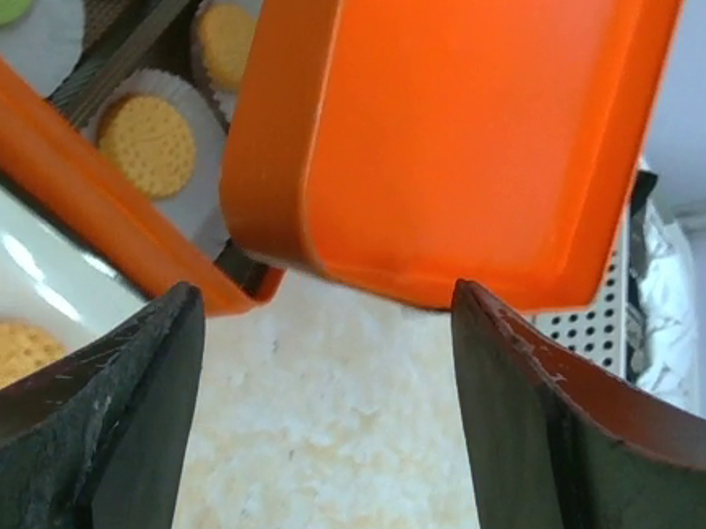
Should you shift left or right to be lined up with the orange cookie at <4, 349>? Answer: Left
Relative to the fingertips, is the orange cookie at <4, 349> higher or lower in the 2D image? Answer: Lower
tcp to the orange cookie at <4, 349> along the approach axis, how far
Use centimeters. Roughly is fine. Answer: 4 cm
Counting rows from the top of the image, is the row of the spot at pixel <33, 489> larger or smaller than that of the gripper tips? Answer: Larger
